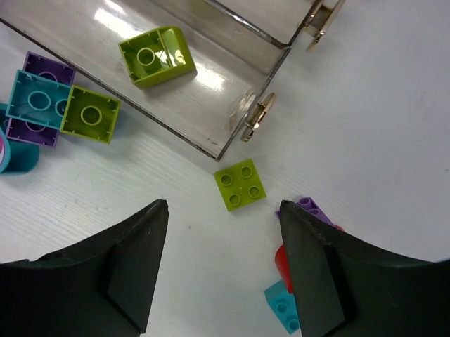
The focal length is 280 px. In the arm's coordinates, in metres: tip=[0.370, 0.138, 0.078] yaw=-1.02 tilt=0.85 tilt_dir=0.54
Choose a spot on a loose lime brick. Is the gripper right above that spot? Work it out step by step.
Loose lime brick: at (240, 185)
Spot straight below the gripper: (223, 194)
Offset right in the picture ≈ 0.012 m
Offset up in the picture ≈ 0.007 m
Picture right, in the arm's axes = (cos(yaw), sin(yaw)) = (cos(-1.02), sin(-1.02)) = (0.523, -0.852)
Picture up, in the arm's axes = (-sin(yaw), cos(yaw)) = (0.852, 0.523)
Move = offset right · picture right + offset up · picture up = 0.012 · (0.523, -0.852) + 0.007 · (0.852, 0.523) = (0.012, -0.007) m
New position = tip + move = (0.370, 0.138) + (0.012, -0.007) = (0.382, 0.131) m
Length of the move = √(0.012² + (-0.007)²) = 0.014 m
Lined up (within 0.02 m)? 0.014 < 0.02, so yes
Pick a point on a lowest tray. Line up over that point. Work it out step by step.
Lowest tray: at (211, 105)
Spot straight below the gripper: (223, 194)
Offset right in the picture ≈ -0.010 m
Offset up in the picture ≈ 0.070 m
Picture right, in the arm's axes = (cos(yaw), sin(yaw)) = (cos(-1.02), sin(-1.02)) = (0.523, -0.852)
Picture up, in the arm's axes = (-sin(yaw), cos(yaw)) = (0.852, 0.523)
Move = offset right · picture right + offset up · picture up = -0.010 · (0.523, -0.852) + 0.070 · (0.852, 0.523) = (0.054, 0.045) m
New position = tip + move = (0.370, 0.138) + (0.054, 0.045) = (0.424, 0.183) m
Length of the move = √(0.054² + 0.045²) = 0.070 m
Already lined up (within 0.02 m)? 0.070 ≥ 0.02, so no
